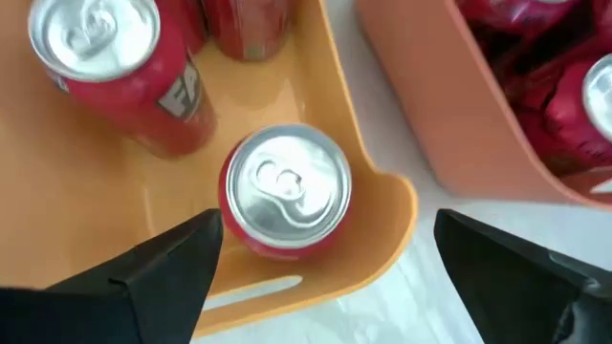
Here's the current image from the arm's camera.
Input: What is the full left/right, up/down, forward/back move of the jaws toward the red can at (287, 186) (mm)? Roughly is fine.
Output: Left by 19 mm, up by 1 mm and forward by 33 mm
